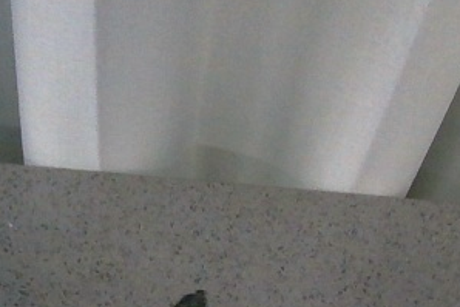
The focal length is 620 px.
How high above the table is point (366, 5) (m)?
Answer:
0.122 m
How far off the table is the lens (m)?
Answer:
0.243 m
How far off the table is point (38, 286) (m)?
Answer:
0.000 m
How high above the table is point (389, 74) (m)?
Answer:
0.092 m
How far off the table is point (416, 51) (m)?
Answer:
0.109 m
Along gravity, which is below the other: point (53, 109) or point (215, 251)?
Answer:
point (215, 251)
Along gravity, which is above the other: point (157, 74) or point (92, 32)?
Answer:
point (92, 32)
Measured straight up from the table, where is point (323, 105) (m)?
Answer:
0.053 m
